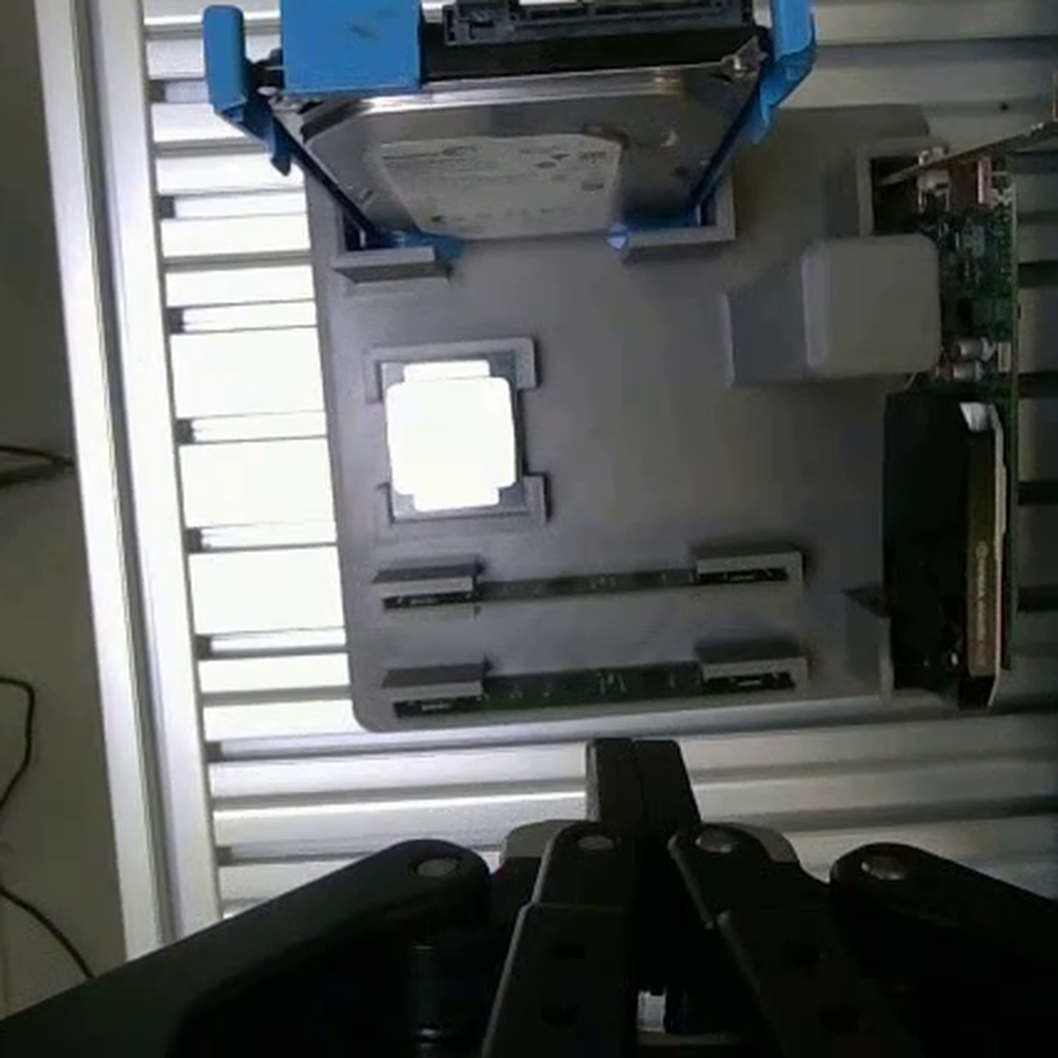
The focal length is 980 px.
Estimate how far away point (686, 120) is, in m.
0.216
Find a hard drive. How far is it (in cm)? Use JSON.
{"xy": [497, 115], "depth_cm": 20.4}
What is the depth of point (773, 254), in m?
0.340
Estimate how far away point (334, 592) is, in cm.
35.6
